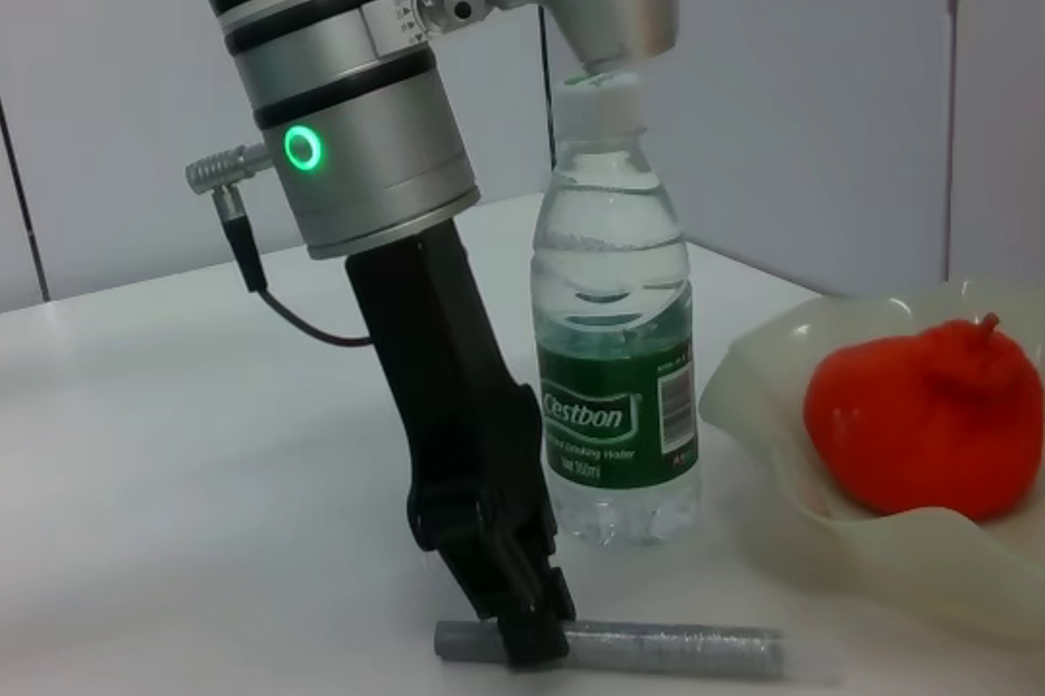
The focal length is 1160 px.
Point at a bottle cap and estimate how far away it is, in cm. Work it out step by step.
Position in the image: (602, 105)
Edge pixels: (554, 111), (638, 103)
Apparent size = √((638 − 554)² + (111 − 103)²) = 84 px
Physical size ≈ 3.0 cm
Depth = focal length × physical size / apparent size = 1160 × 3.0 / 84 = 41.4 cm
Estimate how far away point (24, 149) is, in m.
0.82
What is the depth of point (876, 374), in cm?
44.5
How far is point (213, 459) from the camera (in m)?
0.57
